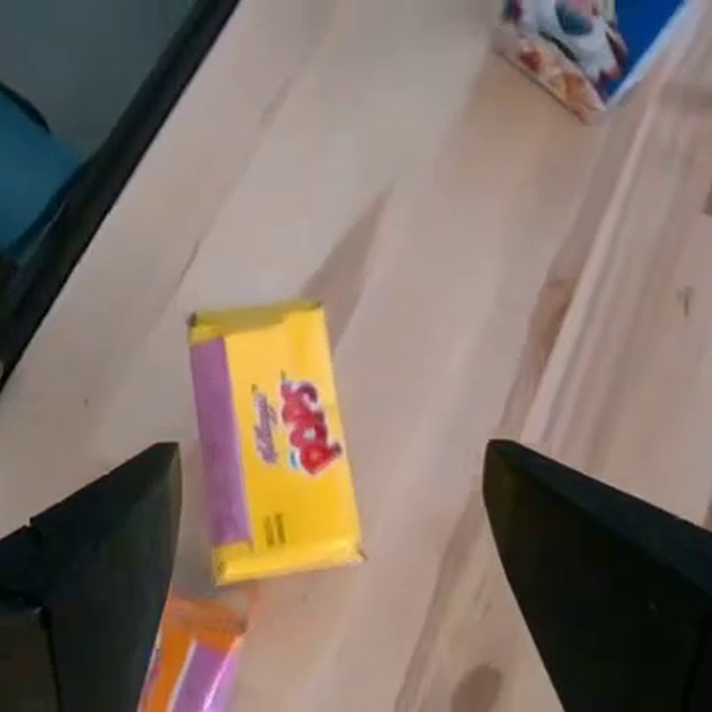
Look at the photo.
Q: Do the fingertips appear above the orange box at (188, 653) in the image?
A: Yes.
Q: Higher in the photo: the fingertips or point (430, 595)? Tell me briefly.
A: The fingertips are higher in the photo.
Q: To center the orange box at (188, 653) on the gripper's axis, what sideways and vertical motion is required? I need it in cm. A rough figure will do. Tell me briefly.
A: Go 3 cm to the left and 7 cm down.
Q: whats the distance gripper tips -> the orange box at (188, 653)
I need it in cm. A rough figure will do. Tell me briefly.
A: 9 cm in a straight line.
